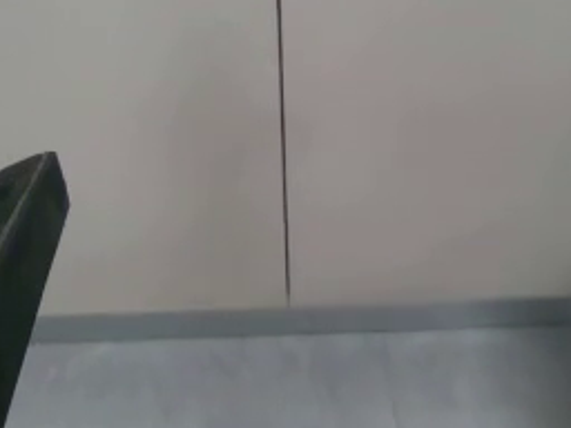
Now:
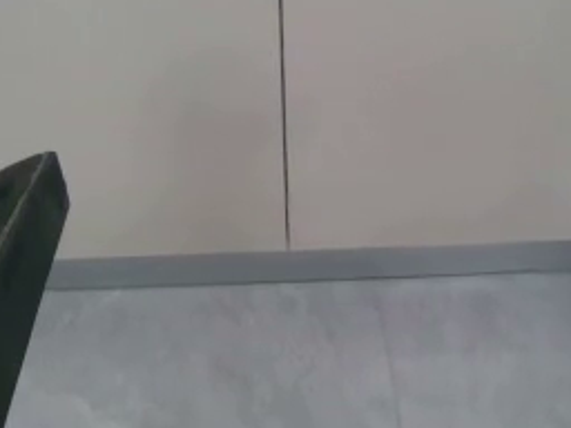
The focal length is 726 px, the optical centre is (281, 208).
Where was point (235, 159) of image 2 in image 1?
[230, 213]
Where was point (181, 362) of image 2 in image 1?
[173, 425]
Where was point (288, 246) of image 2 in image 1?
[288, 299]
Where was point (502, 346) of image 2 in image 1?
[519, 408]
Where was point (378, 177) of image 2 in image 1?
[386, 231]
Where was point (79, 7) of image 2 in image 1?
[56, 55]
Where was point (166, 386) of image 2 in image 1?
out of view
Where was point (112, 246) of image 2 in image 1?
[98, 302]
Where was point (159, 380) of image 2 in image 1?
out of view
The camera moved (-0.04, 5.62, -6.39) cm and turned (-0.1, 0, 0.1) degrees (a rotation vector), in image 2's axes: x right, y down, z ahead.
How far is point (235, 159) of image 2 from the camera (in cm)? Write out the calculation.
Same point in image 1: (230, 213)
Lens distortion: small
Corrected for the turn = (230, 213) rotated by (0.1, 0, -0.1) degrees = (230, 212)
Shift in y = 212 - 159 = 53 px
Pixels from centre = 212 - 208 = 4 px
Depth = (focal length × move down - pixels from centre × move ahead) / shift = (726 × 5.62 - 4 × (-6.39)) / 53 = (4080.12 - (-25.56)) / 53 = 4105.68 / 53 = 77.5 cm
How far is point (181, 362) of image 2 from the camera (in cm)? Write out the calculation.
Same point in image 1: (173, 425)
Lens distortion: small
Corrected for the turn = (173, 425) rotated by (0.1, 0, -0.1) degrees = (173, 424)
Shift in y = 424 - 362 = 62 px
Pixels from centre = 424 - 208 = 216 px
Depth = (focal length × move down - pixels from centre × move ahead) / shift = (726 × 5.62 - 216 × (-6.39)) / 62 = (4080.12 - (-1380.24)) / 62 = 5460.36 / 62 = 88.1 cm
